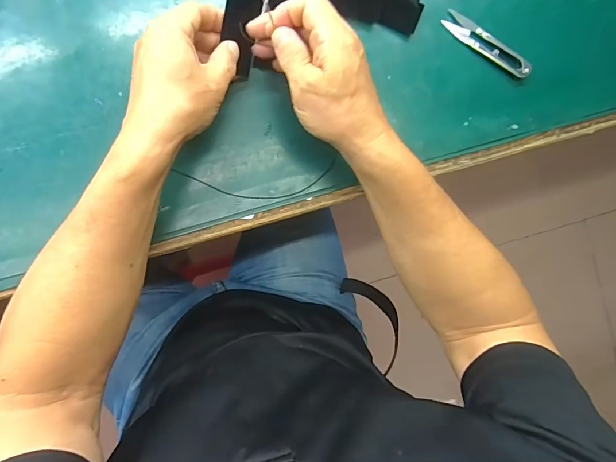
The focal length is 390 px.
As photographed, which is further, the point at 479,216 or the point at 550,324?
the point at 479,216

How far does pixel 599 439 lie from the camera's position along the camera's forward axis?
0.26m

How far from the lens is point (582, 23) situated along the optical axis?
434mm

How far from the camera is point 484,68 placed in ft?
1.34

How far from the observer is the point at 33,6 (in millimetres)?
331

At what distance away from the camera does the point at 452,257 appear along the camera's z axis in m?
0.34

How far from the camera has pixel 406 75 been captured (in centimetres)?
40.1

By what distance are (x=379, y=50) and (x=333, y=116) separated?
5.95 inches

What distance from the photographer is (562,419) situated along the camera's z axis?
0.27 m

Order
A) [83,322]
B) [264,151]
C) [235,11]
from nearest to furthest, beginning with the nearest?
[83,322] → [235,11] → [264,151]

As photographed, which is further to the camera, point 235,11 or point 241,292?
point 241,292

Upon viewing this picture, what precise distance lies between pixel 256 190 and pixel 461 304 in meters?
0.21

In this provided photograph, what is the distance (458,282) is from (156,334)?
1.294ft

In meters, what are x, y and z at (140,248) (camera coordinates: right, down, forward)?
(-0.135, 0.014, 0.303)

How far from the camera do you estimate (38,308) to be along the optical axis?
25.9cm

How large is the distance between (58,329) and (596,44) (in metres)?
0.59

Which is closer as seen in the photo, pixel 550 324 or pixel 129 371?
pixel 129 371

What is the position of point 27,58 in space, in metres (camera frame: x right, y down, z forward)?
(-0.254, -0.157, 0.330)

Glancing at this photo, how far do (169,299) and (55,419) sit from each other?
31.8cm

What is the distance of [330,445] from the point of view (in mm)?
249

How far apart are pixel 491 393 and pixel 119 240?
29.8 cm

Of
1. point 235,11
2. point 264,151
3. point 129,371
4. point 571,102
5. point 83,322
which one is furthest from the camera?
point 129,371

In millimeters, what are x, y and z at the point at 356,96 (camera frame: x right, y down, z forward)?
(36, -103, 295)
